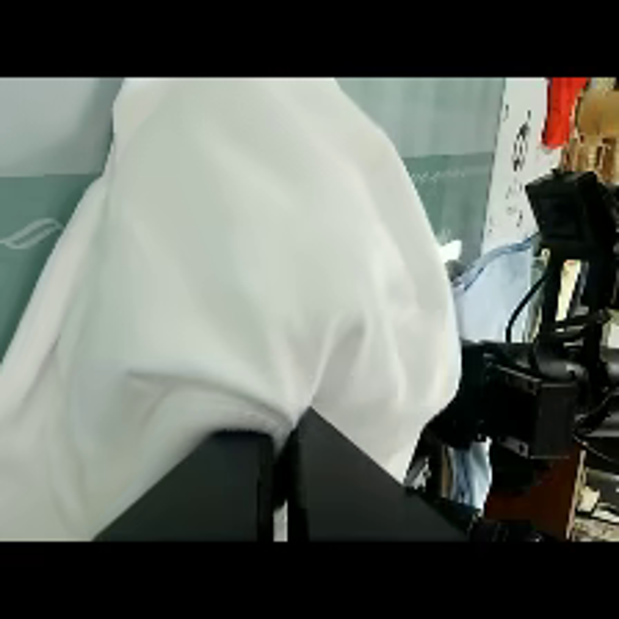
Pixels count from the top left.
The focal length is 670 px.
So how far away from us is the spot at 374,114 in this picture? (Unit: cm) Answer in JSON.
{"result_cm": 45.9}
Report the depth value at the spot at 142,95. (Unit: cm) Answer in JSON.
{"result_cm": 24.1}
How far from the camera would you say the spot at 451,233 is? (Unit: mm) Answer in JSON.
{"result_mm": 679}
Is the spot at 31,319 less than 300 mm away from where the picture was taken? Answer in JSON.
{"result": true}
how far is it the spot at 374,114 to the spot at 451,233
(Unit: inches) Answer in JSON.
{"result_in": 9.9}
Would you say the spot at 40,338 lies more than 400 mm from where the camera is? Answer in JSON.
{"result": false}
